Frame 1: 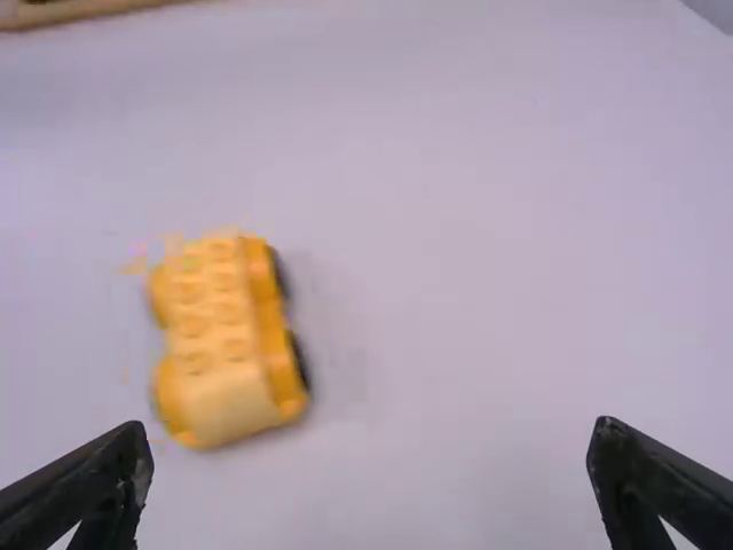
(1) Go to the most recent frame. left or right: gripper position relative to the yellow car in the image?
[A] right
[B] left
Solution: [A] right
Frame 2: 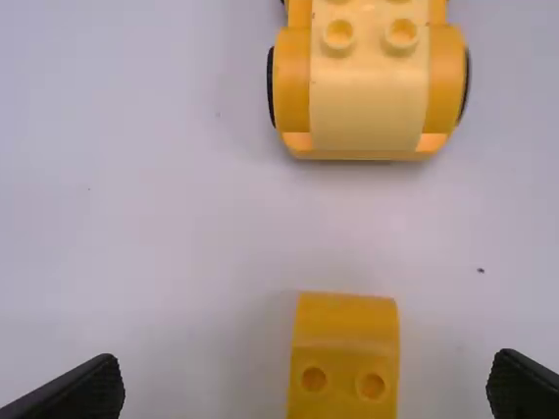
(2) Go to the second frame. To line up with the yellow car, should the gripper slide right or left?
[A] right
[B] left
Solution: [A] right
